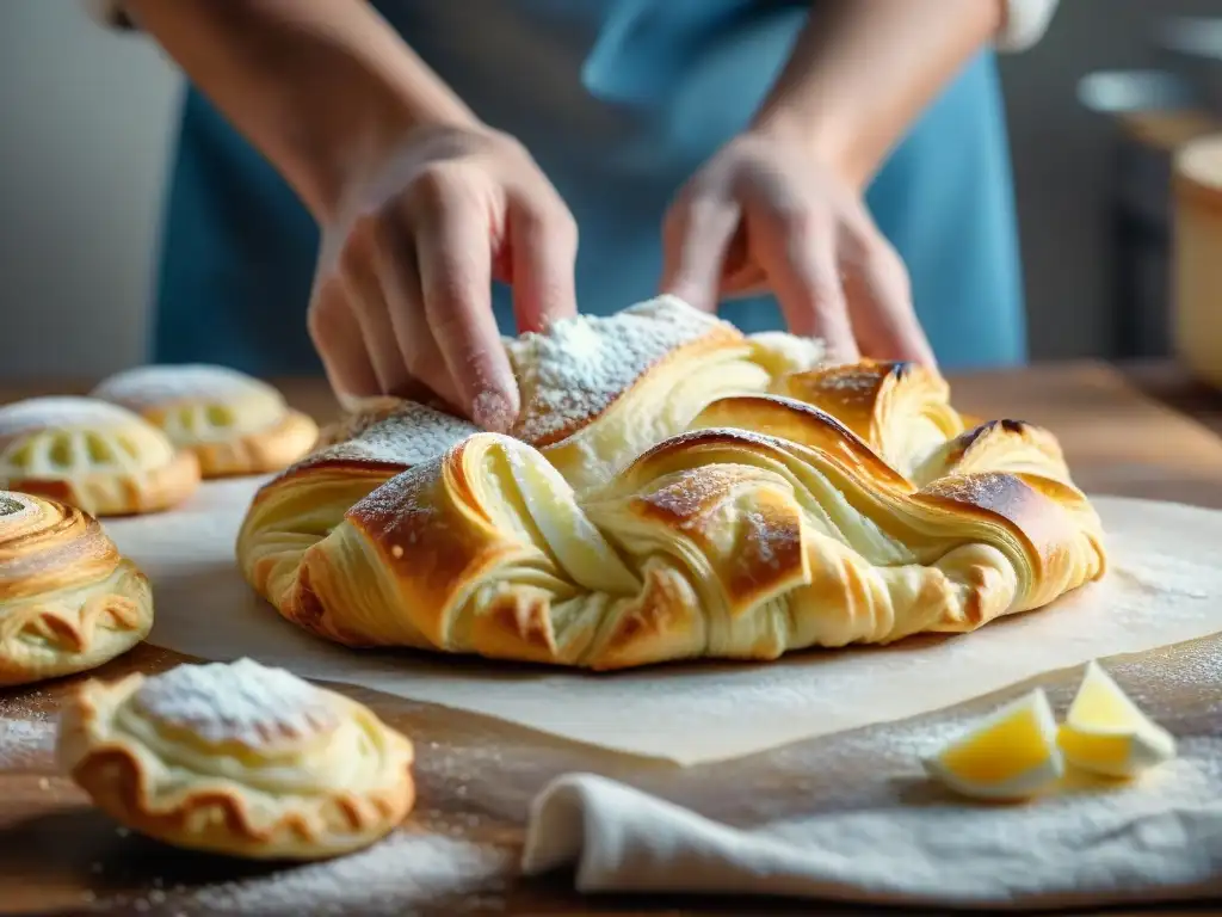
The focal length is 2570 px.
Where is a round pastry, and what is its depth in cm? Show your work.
Pixel: (671, 506)
Endpoints: (244, 524), (1080, 494)
Size in pixels = sqrt((1080 - 244)^2 + (524 - 494)^2) = 837 px
Physical size ≈ 26.4 cm
Depth = focal length * physical size / size in pixels = 2570 * 26.4 / 837 = 81.1 cm
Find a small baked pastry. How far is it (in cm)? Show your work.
Pixel: (239, 762)
Endpoints: (60, 732), (414, 788)
Size in pixels = sqrt((414 - 60)^2 + (788 - 732)^2) = 358 px
Physical size ≈ 9.2 cm
Depth = focal length * physical size / size in pixels = 2570 * 9.2 / 358 = 66.0 cm
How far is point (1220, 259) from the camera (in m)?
1.132
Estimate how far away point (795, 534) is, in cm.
77.7
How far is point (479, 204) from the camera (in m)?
0.905
